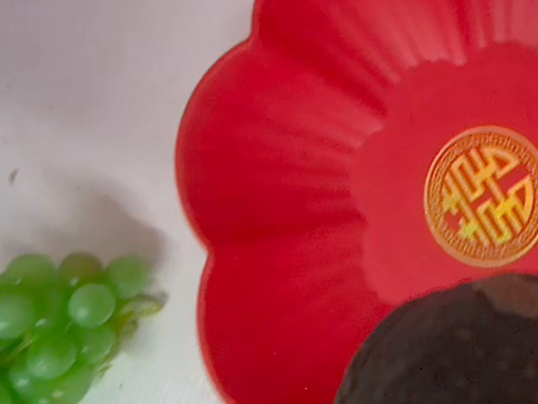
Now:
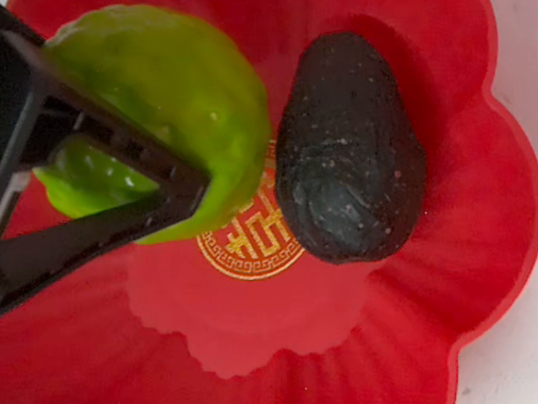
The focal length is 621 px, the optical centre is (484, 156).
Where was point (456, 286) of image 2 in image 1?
out of view
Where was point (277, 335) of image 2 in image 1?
hidden
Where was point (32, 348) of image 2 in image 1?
[299, 321]
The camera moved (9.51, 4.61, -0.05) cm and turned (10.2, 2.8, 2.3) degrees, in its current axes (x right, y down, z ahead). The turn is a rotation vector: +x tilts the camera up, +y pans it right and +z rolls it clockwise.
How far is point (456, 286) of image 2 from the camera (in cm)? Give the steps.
In image 1: out of view, so can't triangulate
Estimated depth ~ 23.9 cm
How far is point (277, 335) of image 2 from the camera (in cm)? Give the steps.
In image 1: hidden, so can't triangulate
Estimated depth ~ 26.7 cm
